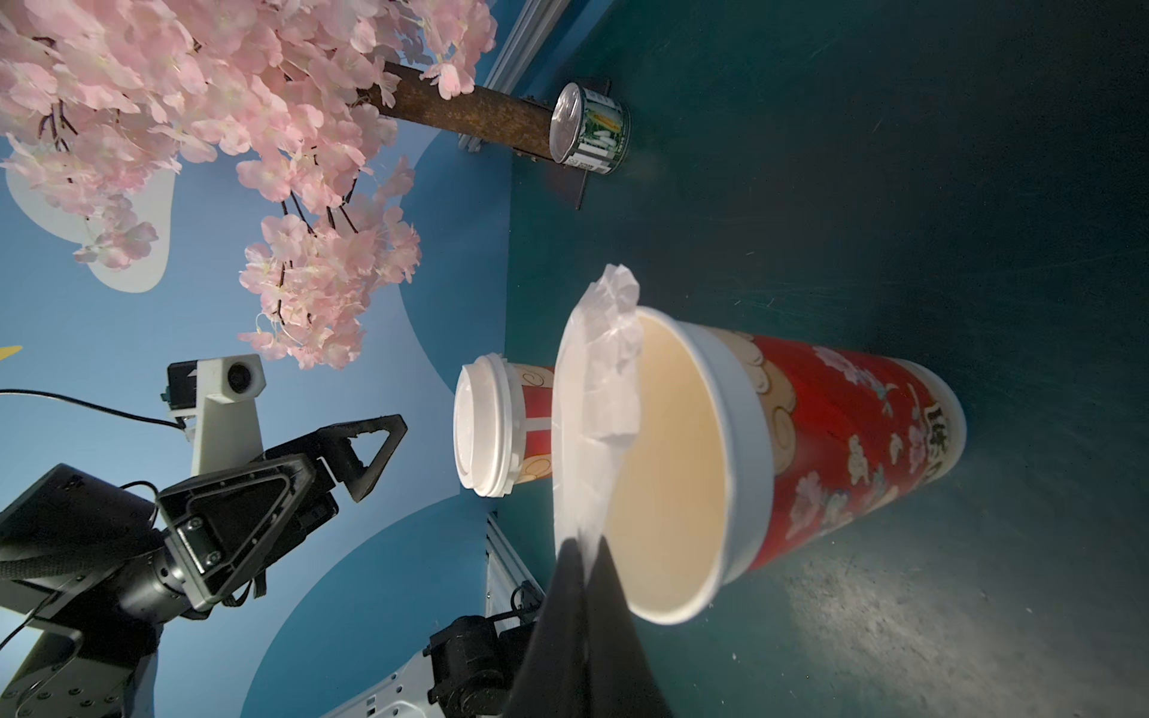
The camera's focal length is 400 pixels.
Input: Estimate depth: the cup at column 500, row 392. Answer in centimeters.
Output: Looks like 25.4cm.
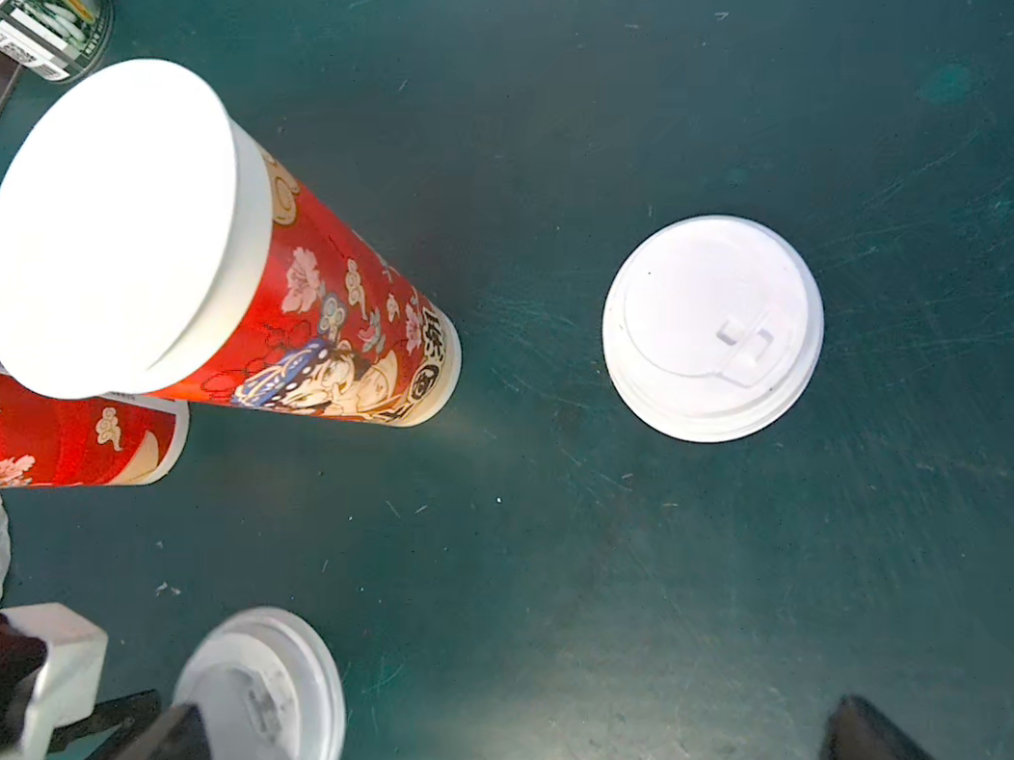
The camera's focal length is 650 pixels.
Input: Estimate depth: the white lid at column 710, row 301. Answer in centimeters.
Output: Looks like 27.2cm.
